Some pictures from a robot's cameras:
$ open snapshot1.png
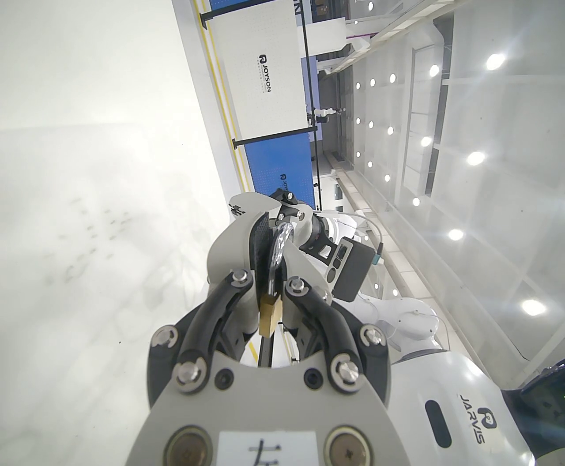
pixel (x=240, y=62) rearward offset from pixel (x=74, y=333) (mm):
2195
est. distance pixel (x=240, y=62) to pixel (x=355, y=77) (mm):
8946
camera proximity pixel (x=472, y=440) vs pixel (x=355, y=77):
pixel (x=472, y=440)
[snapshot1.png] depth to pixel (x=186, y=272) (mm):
414
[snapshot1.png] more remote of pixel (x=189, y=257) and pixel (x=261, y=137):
pixel (x=261, y=137)
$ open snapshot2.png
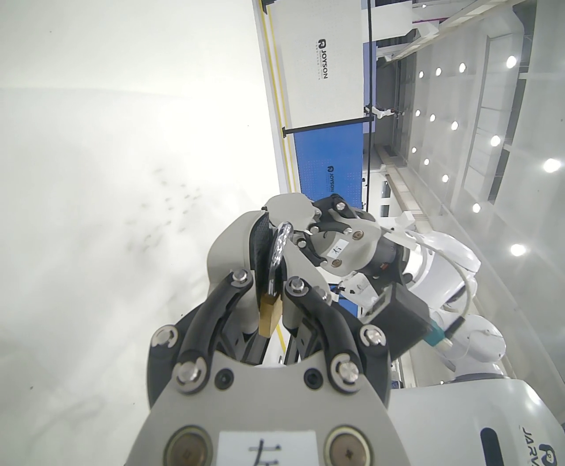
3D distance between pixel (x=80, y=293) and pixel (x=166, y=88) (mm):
213
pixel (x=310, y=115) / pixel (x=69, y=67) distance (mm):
2962
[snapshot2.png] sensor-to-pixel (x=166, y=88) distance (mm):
217
